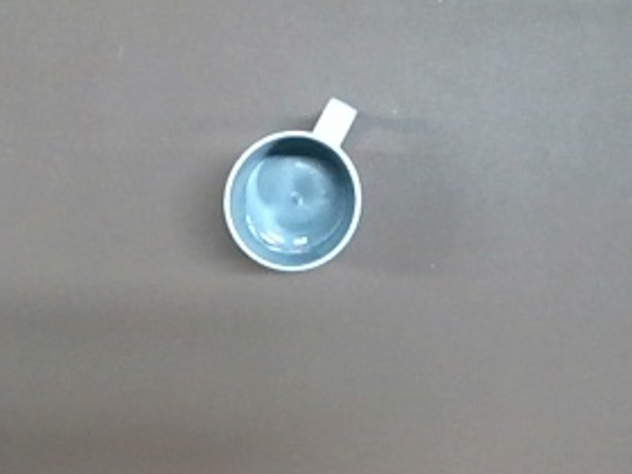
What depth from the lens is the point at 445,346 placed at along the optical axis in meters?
0.640

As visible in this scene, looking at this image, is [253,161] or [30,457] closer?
[253,161]

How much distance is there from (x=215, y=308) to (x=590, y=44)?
1.041 ft

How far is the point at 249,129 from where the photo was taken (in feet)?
2.079

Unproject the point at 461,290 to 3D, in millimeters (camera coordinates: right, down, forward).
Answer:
(105, 40, 638)

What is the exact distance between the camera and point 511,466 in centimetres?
64.5

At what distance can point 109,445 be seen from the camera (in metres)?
0.648

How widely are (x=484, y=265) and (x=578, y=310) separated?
0.076 m

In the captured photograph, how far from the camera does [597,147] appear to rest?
0.630m

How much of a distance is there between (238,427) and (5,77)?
11.96 inches

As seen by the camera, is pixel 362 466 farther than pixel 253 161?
Yes

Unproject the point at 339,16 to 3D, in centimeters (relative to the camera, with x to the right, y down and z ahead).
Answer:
(1.5, -14.8, 62.8)

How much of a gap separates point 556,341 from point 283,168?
0.767 ft

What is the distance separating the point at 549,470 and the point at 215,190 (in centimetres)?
32.3

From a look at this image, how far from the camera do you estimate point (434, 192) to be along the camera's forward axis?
2.081ft

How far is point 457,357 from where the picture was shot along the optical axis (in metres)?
0.641

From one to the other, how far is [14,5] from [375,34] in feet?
0.831

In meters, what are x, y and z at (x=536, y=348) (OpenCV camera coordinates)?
(0.160, 0.082, 0.639)

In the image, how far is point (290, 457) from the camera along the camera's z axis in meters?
0.647

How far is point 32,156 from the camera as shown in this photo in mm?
636
